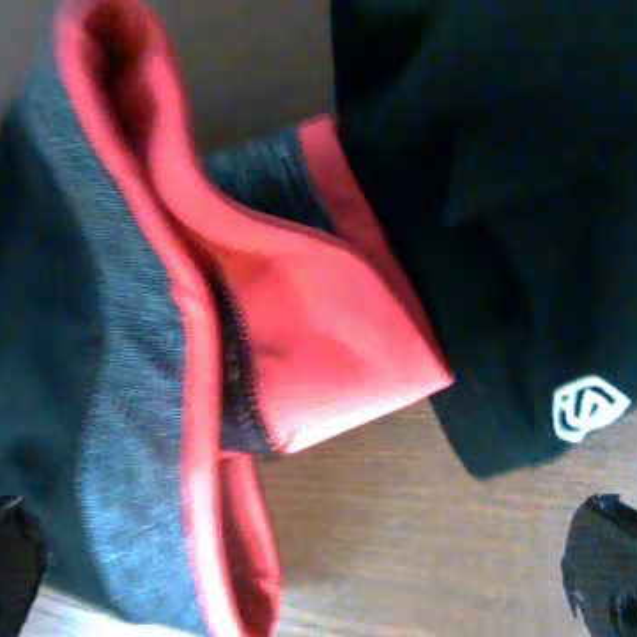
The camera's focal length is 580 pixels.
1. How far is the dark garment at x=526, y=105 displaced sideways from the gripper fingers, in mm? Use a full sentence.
The horizontal offset in the image from the tool tip to the dark garment at x=526, y=105 is 46 millimetres right.
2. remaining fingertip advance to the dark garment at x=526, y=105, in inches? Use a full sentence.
To be level with the dark garment at x=526, y=105, the gripper must still advance 2.1 inches.
